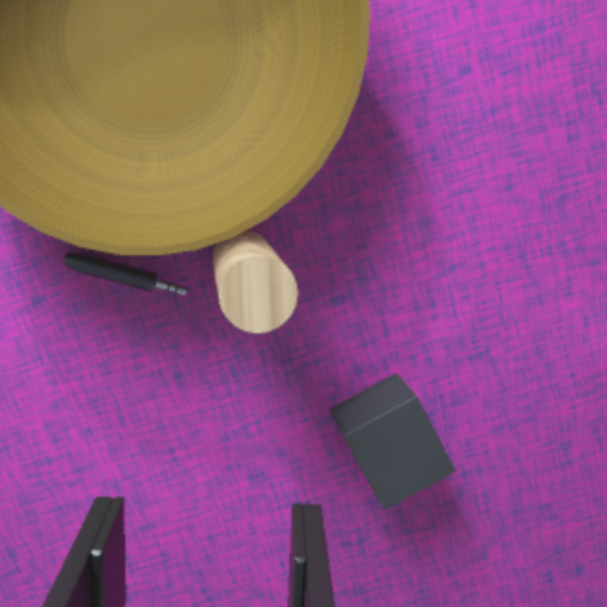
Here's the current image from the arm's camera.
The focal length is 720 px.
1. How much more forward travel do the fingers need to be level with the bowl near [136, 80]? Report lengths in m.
0.169 metres.
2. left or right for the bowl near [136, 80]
Left.
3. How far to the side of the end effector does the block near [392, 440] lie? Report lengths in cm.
Right by 6.2 centimetres.
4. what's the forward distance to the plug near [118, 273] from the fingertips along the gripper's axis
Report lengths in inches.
6.4 inches.
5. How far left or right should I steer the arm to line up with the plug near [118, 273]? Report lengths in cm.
Left by 5.0 centimetres.
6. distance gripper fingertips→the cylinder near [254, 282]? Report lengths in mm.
105 millimetres.
